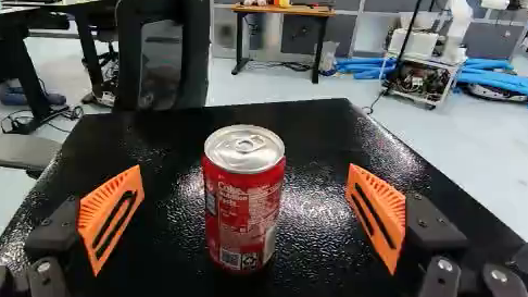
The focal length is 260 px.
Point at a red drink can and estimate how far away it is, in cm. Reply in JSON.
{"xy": [244, 156], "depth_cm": 16.8}
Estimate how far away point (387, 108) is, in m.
2.34
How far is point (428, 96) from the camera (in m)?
2.32
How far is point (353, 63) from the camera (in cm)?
301.2
